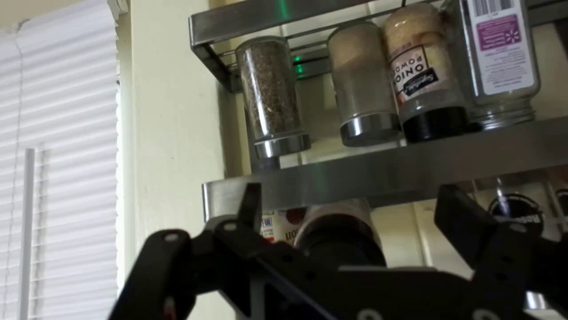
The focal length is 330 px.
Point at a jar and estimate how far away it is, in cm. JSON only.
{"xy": [263, 52], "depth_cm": 24.3}
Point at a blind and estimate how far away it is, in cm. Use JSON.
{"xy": [58, 51], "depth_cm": 47.2}
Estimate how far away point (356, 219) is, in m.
0.163
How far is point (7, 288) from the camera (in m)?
0.407
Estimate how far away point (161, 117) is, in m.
0.295
